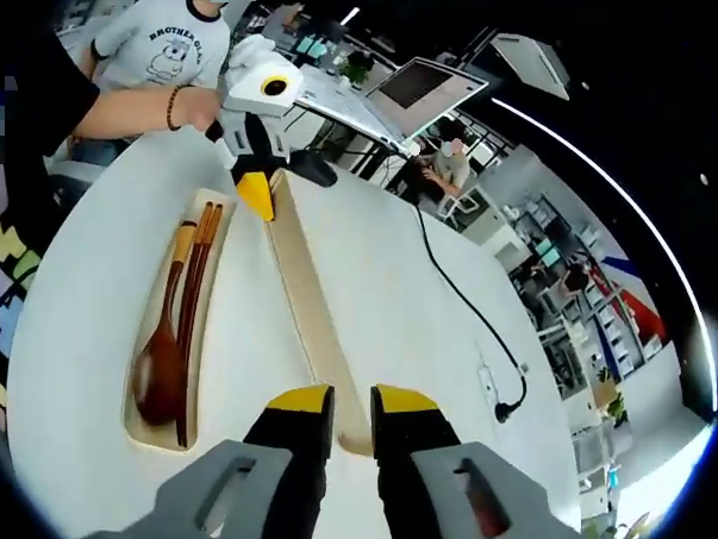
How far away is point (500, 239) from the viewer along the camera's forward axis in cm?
288.4

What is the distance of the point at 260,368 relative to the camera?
0.582 ft

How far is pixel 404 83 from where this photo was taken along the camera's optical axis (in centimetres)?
53.3

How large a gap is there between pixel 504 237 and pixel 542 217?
1902 millimetres

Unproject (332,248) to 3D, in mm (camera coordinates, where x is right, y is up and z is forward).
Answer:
(-34, 28, 330)

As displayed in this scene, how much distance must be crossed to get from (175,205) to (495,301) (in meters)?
0.73

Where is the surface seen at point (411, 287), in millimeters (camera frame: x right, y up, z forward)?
(82, -28, 387)

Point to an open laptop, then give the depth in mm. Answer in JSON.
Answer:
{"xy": [423, 89], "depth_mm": 475}

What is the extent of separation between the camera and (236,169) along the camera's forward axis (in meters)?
0.20

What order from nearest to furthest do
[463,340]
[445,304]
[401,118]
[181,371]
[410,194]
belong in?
[181,371]
[463,340]
[445,304]
[401,118]
[410,194]

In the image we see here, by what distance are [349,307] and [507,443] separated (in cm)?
35.8

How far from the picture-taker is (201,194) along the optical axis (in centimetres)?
24.3

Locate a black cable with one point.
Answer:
(473, 307)

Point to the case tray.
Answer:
(143, 434)

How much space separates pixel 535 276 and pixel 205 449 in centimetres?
435.7

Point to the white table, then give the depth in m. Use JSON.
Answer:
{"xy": [381, 286], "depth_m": 0.342}

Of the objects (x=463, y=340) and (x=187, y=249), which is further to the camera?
(x=463, y=340)

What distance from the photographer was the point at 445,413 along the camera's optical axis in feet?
0.85

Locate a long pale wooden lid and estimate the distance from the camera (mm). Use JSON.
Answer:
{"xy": [307, 304], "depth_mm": 196}

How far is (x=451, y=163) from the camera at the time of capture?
1996mm

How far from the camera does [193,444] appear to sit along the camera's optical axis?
0.350 ft

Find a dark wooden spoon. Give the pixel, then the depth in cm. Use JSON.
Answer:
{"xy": [155, 369], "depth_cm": 11.4}
